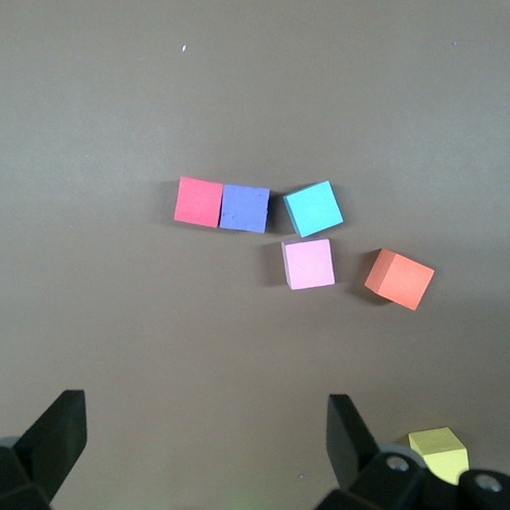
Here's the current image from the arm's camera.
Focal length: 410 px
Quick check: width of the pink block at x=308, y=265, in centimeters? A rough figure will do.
I'd put it at 6 centimeters.

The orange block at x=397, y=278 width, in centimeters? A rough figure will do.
About 8 centimeters across.

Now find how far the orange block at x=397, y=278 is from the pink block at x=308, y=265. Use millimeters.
Close to 124 millimeters.

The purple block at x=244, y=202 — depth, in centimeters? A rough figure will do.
About 55 centimeters.

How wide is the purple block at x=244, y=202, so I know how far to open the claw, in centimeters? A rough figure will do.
Maybe 6 centimeters.

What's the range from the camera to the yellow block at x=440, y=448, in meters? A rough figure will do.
0.61 meters.

